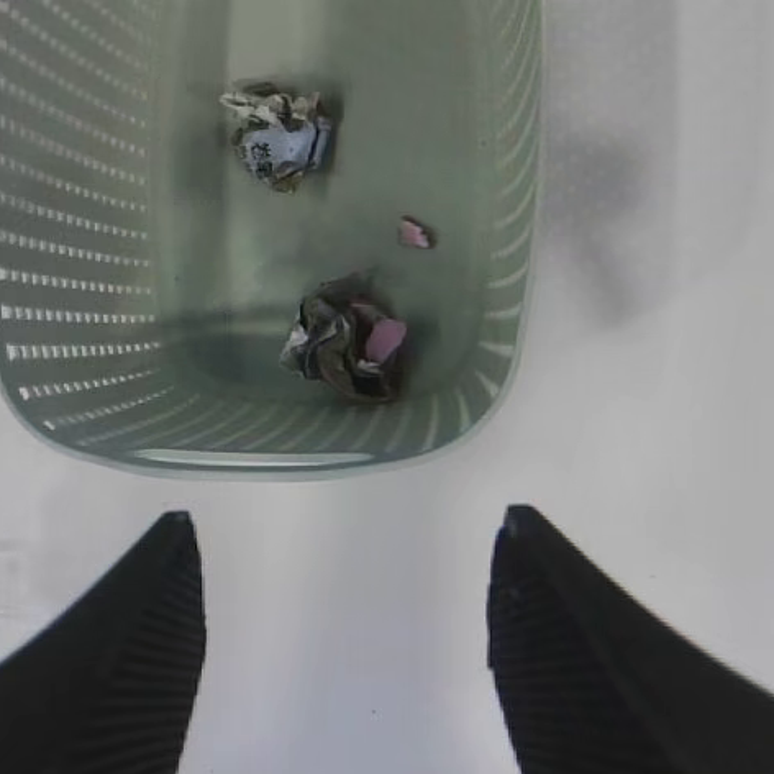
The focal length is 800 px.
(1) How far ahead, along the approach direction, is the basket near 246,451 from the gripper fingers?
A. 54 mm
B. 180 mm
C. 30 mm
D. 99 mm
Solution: D. 99 mm
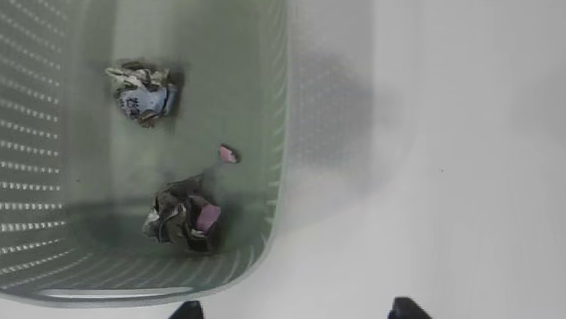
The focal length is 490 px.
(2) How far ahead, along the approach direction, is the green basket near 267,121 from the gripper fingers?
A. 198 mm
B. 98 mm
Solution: A. 198 mm
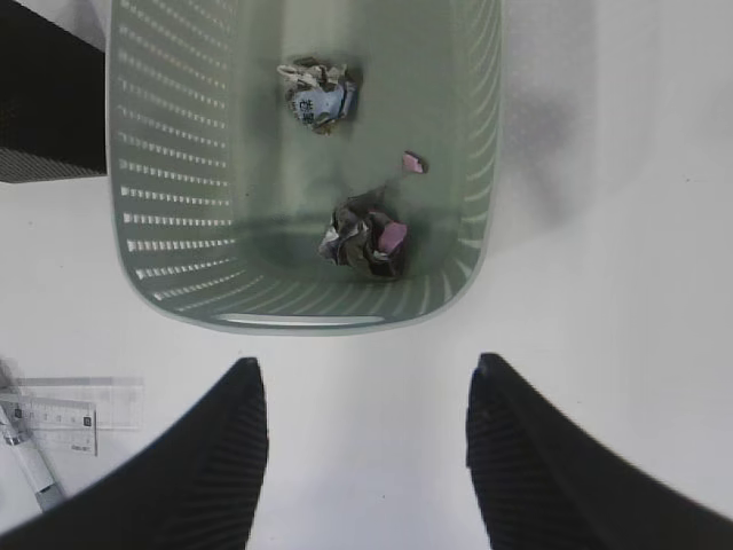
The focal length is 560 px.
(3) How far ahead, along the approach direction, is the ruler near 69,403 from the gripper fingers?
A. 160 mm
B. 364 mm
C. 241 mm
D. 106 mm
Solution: A. 160 mm
